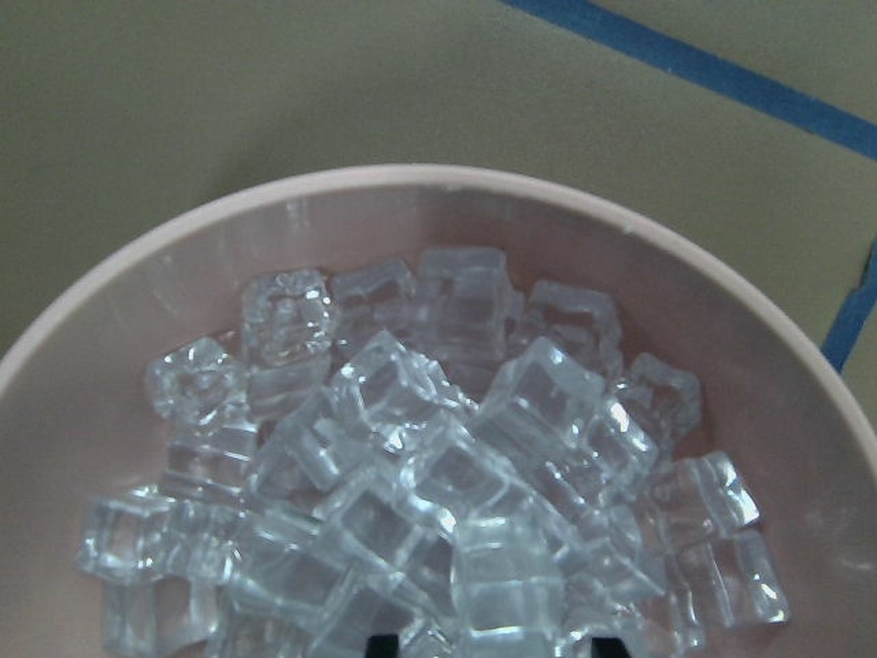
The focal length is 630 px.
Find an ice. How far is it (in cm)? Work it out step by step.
Location: (196, 384)
Edges: (154, 409), (242, 365)
Span in the image = √((242 − 154)² + (409 − 365)²) = 98 px
Real span ≈ 2.5 cm
Depth = focal length × real span ÷ span in the image = 630 × 2.5 ÷ 98 = 16.1 cm
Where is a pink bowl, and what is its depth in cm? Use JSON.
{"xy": [80, 425], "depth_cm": 14.8}
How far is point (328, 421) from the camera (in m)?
0.167
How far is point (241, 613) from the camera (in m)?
0.170
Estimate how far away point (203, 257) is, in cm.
12.8
